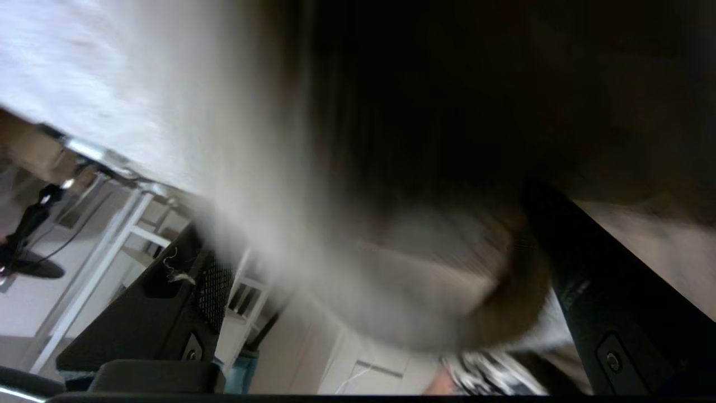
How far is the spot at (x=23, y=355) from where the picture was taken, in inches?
46.4 inches.
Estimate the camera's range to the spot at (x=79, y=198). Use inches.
66.5 inches.
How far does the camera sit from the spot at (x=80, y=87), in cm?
28.3 centimeters.
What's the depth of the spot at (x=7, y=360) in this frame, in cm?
112.5 centimeters.
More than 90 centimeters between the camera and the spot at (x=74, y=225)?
Yes.
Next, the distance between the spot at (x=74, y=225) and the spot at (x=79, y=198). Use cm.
18.8 centimeters.
